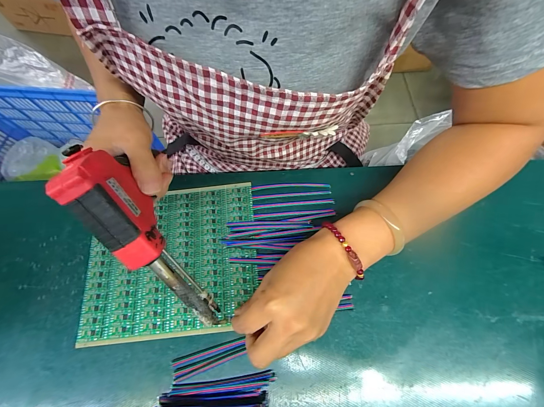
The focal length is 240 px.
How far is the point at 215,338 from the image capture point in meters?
0.25

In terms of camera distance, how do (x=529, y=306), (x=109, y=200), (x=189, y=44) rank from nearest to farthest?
(x=109, y=200), (x=189, y=44), (x=529, y=306)

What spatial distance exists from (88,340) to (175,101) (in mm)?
259

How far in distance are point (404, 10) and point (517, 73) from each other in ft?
0.37

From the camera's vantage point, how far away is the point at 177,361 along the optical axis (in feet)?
0.80

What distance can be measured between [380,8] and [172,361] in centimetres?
34.6

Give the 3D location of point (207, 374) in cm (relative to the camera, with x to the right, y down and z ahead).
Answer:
(-6.4, 17.0, 23.9)

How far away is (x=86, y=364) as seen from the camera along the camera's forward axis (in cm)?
24.4

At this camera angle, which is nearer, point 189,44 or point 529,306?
point 189,44

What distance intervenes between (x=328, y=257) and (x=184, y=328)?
0.554 feet

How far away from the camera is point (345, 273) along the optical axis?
221 mm

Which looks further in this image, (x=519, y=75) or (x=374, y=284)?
(x=374, y=284)

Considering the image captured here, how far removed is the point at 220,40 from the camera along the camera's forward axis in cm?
17.9

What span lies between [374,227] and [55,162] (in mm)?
1299

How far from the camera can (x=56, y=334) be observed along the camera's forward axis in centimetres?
25.4

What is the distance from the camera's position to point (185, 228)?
28.9cm

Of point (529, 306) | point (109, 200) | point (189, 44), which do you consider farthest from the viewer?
point (529, 306)

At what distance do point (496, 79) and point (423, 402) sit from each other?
11.52 inches

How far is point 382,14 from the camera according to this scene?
0.535 feet

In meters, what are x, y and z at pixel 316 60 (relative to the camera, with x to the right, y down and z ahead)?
(0.033, -0.106, 0.177)

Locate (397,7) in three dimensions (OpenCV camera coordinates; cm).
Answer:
(8.5, -13.3, 16.3)

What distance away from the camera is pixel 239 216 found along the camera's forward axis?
0.957ft

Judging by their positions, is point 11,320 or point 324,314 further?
point 11,320
